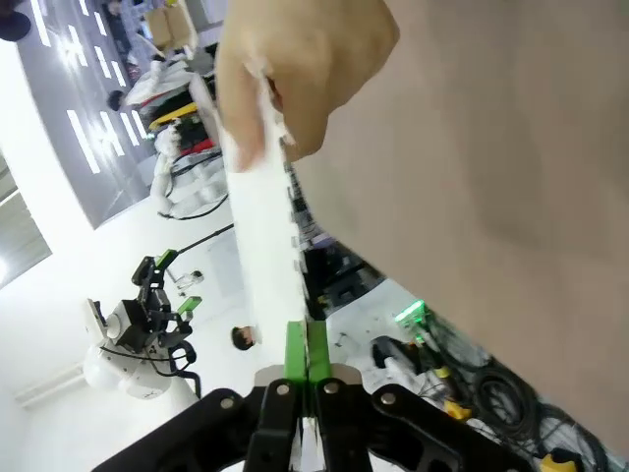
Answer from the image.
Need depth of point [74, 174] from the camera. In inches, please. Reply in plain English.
Point [74, 174] appears at a camera distance of 118.9 inches.
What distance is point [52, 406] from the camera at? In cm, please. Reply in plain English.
Seen from the camera, point [52, 406] lies at a depth of 263.5 centimetres.
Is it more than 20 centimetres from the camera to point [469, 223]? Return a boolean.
true
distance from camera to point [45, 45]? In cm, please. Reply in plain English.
Relative to the camera, point [45, 45] sits at a depth of 270.6 centimetres.
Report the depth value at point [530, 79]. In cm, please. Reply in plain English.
Along the camera's viewing axis, point [530, 79] is 19.1 centimetres out.
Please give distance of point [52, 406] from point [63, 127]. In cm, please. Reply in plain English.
distance from point [52, 406] to point [63, 127] is roughly 289.1 centimetres
